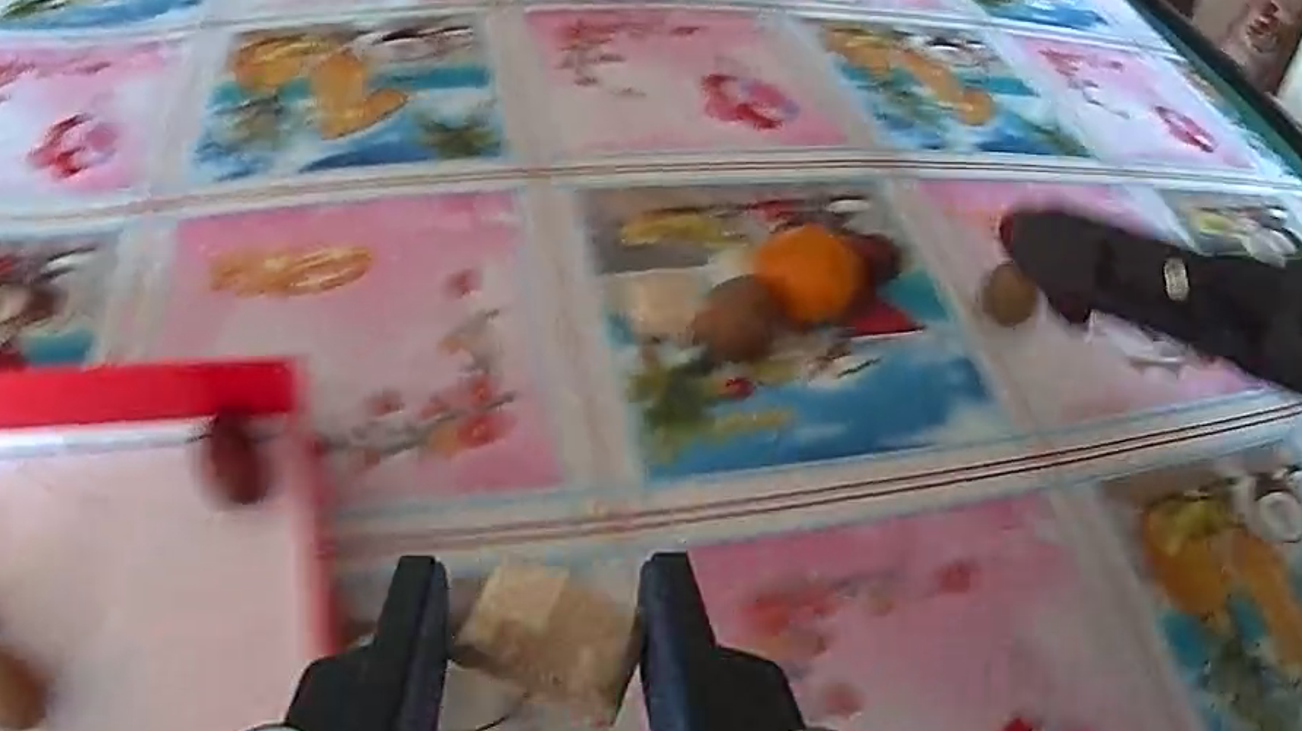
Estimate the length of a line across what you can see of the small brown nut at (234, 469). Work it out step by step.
Actual size ≈ 2.4 cm
Edge pixels: (231, 414), (237, 506)
Apparent size = √((237 - 231)² + (506 - 414)²) = 92 px
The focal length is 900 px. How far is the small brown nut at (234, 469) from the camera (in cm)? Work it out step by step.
Distance = focal length × actual size / apparent size = 900 × 2.4 / 92 = 23.5 cm
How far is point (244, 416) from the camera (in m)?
0.230
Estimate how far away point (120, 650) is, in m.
0.190
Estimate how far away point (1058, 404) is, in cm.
26.3
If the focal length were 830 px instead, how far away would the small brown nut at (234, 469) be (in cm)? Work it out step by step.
Distance = focal length × actual size / apparent size = 830 × 2.4 / 92 = 21.7 cm
